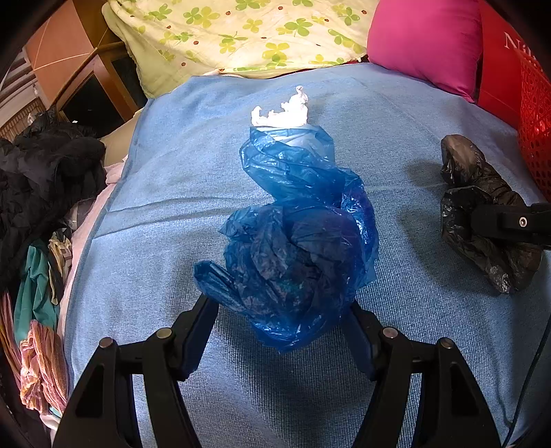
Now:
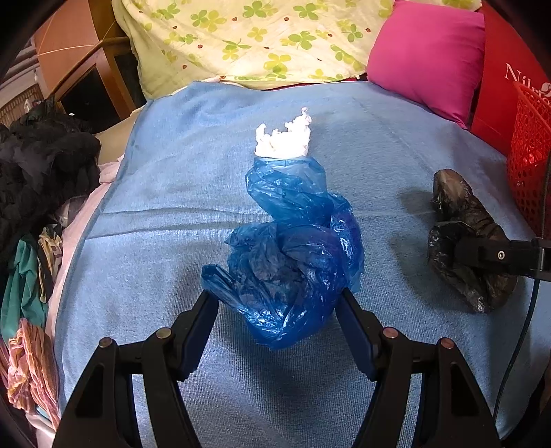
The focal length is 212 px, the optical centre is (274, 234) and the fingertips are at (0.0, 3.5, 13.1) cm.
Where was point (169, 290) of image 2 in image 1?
[166, 281]
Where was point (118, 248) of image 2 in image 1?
[121, 244]
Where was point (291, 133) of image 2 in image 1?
[288, 113]
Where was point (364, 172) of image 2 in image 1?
[367, 147]
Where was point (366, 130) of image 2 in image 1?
[367, 107]
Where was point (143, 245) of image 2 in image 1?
[144, 238]
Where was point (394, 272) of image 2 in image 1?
[405, 250]
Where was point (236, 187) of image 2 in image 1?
[235, 173]
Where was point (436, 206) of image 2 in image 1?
[447, 176]
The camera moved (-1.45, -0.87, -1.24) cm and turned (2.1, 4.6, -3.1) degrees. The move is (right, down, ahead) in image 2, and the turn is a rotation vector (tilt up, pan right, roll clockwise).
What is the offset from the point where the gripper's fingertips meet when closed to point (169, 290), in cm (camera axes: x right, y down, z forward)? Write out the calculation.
Match in image 1: (166, 281)
Lens distortion: significant, but it mostly cancels in the depth
With the camera's turn undone = (166, 281) rotated by (-2.1, -4.6, 3.1) degrees = (140, 285)
Disparity in x = 140 - 169 = -29 px
Pixels from centre = 140 - 274 = -134 px
Depth = (focal length * move right - pixels from centre * move ahead) / disparity = (212 * (-1.45) - (-134) * (-1.24)) / (-29) = (-307.4 - 166.16) / (-29) = -473.56 / (-29) = 16.3 cm
Right of the camera ≈ -9.1 cm
Down from the camera ≈ 4.8 cm
From the fingertips = (right, down, depth) - fingertips = (-9.1, 4.8, 16.3) - (0.0, 3.5, 13.1) = (-9.1, 1.3, 3.2) cm
Between the fingers? no
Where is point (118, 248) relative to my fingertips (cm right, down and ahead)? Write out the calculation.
Match in image 1: (121, 244)
Lens distortion: significant, but it mostly cancels in the depth
With the camera's turn undone = (121, 244) rotated by (-2.1, -4.6, 3.1) degrees = (93, 243)
Disparity in x = 93 - 118 = -25 px
Pixels from centre = 93 - 274 = -181 px
Depth = (focal length * move right - pixels from centre * move ahead) / disparity = (212 * (-1.45) - (-181) * (-1.24)) / (-25) = (-307.4 - 224.44) / (-25) = -531.84 / (-25) = 21.3 cm
Right of the camera ≈ -19.7 cm
Down from the camera ≈ 1.8 cm
From the fingertips = (right, down, depth) - fingertips = (-19.7, 1.8, 21.3) - (0.0, 3.5, 13.1) = (-19.7, -1.7, 8.2) cm
Between the fingers? no
